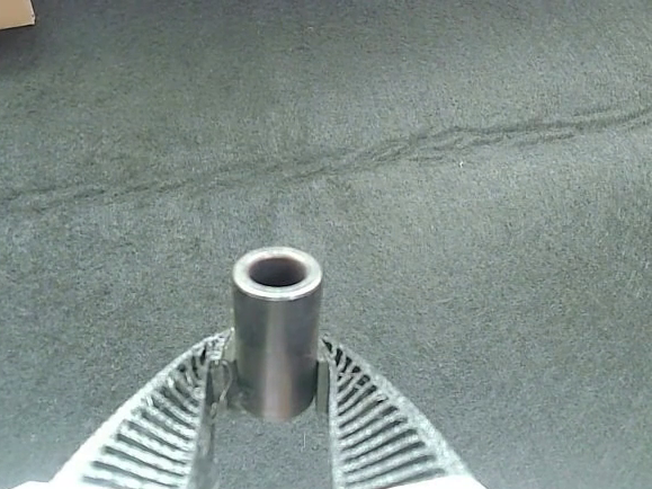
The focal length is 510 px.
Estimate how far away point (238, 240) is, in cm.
23.2
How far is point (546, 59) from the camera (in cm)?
30.7
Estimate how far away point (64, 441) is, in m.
0.188
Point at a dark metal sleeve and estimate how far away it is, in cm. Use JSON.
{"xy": [277, 316], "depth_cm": 10.1}
